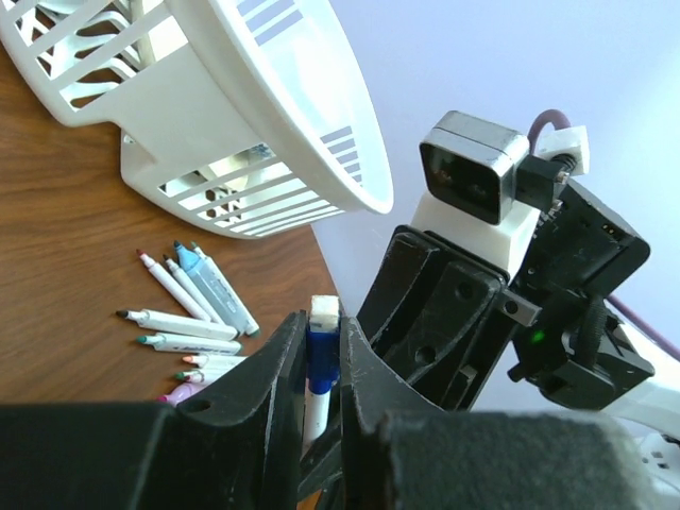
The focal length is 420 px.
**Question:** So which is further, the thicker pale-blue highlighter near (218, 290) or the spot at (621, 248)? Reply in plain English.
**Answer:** Looks like the thicker pale-blue highlighter near (218, 290).

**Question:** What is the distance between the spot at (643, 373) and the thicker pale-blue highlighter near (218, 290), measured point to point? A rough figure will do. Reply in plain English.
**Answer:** It's about 0.33 m.

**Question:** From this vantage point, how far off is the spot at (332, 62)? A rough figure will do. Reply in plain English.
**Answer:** I'd say 0.57 m.

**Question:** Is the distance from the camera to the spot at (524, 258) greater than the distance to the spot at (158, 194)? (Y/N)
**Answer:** N

